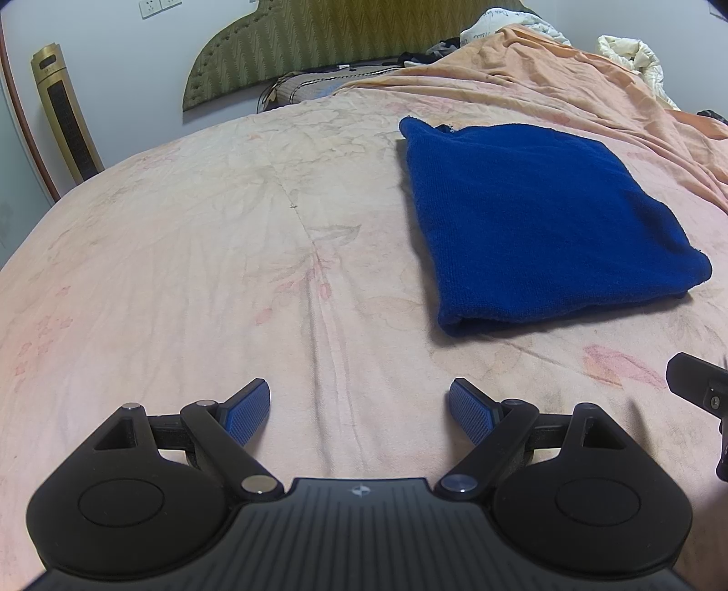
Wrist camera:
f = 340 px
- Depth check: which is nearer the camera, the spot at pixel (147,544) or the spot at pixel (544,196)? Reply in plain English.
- Between the spot at pixel (147,544) and the spot at pixel (544,196), the one that comes first in depth is the spot at pixel (147,544).
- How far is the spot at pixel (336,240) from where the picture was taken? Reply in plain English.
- In this image, the depth of the spot at pixel (336,240) is roughly 0.250 metres.
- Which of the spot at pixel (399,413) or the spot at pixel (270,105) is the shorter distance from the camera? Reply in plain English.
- The spot at pixel (399,413) and the spot at pixel (270,105) differ in depth, and the closer of them is the spot at pixel (399,413).
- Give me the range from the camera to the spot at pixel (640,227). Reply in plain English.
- Measured from the camera, the spot at pixel (640,227) is 0.184 metres away.
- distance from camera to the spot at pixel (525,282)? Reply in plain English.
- Looking through the camera, the spot at pixel (525,282) is about 0.166 metres away.
